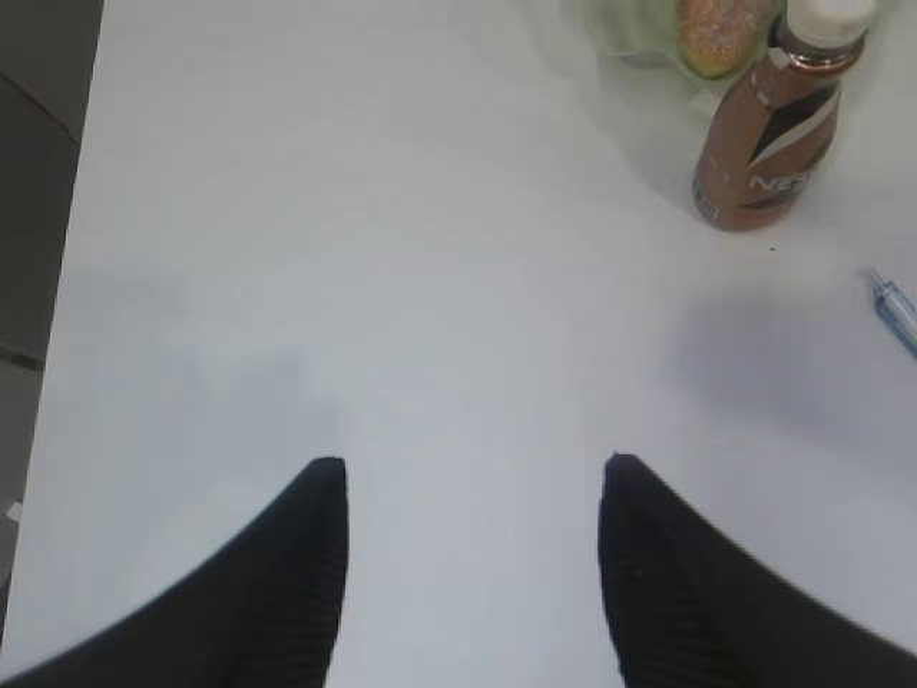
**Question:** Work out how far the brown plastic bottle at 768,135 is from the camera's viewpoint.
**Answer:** 32.9 centimetres

